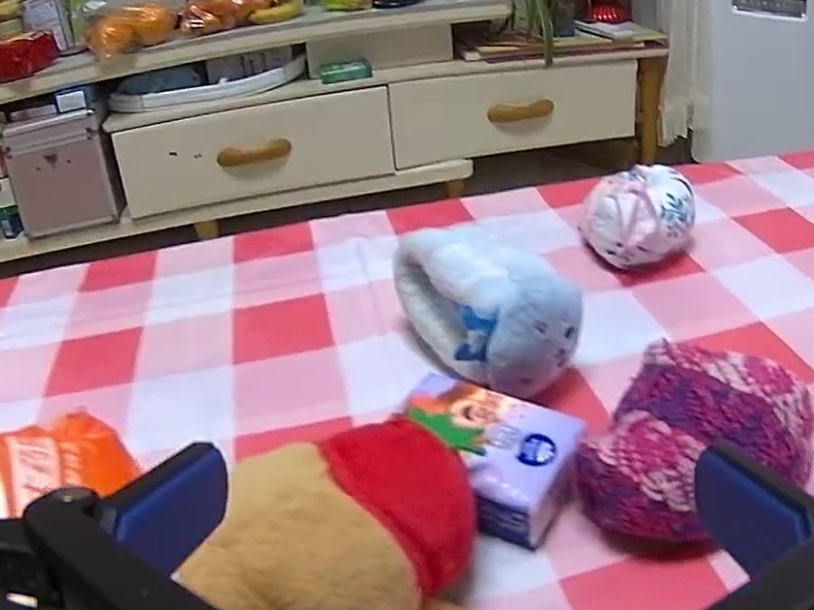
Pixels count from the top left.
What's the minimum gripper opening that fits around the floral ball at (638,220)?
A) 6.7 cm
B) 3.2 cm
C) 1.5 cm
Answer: A
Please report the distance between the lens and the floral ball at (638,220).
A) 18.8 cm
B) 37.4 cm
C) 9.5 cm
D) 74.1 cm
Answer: B
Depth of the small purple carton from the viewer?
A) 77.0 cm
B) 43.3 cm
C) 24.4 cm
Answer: C
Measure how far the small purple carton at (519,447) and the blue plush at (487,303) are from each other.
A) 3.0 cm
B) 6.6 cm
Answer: B
